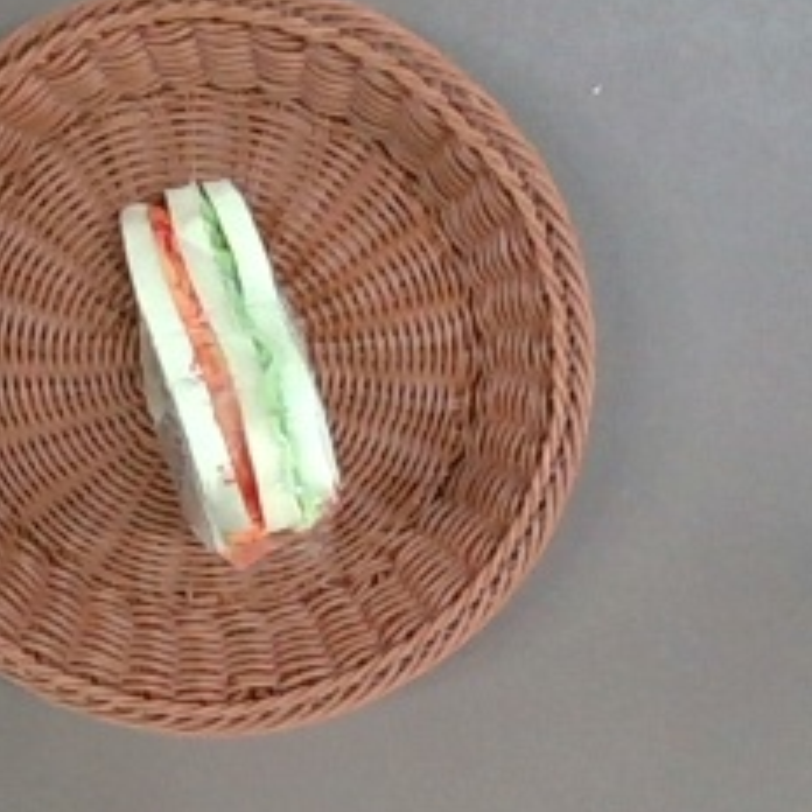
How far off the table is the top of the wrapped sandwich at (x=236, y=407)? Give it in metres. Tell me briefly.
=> The top of the wrapped sandwich at (x=236, y=407) is 0.128 metres above the table.
